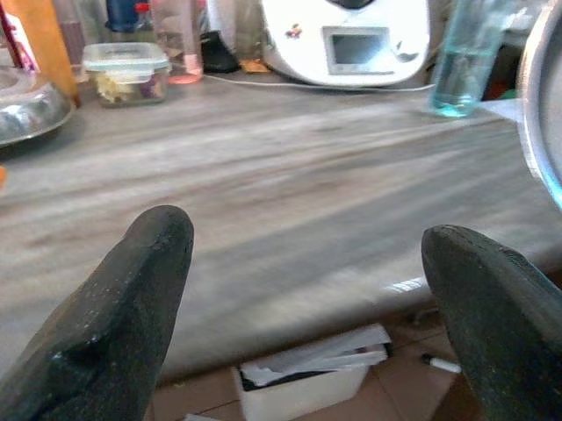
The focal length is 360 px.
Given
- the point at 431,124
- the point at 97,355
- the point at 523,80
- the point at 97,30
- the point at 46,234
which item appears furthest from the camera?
the point at 97,30

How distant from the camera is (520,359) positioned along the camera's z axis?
6.3cm

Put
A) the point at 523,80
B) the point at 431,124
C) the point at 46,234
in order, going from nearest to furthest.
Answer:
the point at 523,80
the point at 46,234
the point at 431,124

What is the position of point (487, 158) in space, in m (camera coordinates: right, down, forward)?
(0.220, -0.056, 0.377)

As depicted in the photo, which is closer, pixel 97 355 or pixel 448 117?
pixel 97 355

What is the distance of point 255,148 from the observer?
376mm

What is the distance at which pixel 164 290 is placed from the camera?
0.079m

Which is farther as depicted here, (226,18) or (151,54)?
(226,18)

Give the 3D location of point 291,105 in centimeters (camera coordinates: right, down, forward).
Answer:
(1.4, -15.1, 50.9)

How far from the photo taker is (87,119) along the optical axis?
43.5 cm

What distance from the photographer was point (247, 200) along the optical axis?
28.8 cm

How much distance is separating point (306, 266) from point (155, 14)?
0.512 metres

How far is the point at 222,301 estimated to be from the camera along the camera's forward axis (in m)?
0.197

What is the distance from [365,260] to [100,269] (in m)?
0.186

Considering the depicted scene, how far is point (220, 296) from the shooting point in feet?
0.657

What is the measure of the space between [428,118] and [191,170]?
33.5 cm

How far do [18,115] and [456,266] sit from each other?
39.4cm

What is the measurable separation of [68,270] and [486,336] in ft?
0.722

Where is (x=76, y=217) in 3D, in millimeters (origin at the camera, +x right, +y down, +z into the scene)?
(-150, 5, 259)

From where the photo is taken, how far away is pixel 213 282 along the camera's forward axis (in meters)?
0.208

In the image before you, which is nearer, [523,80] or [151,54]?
[523,80]

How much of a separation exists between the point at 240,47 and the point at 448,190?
51.6cm

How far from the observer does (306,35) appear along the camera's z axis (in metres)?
0.547
